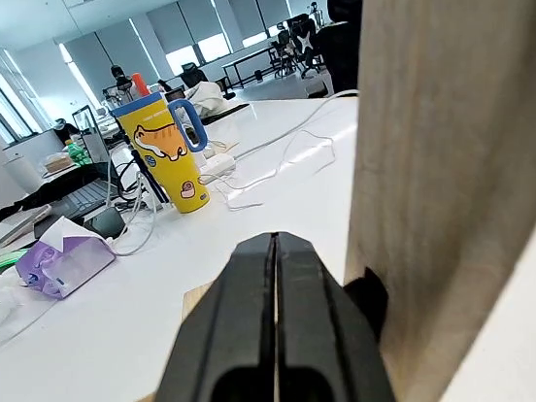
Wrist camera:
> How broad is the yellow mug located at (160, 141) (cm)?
About 13.5 centimeters.
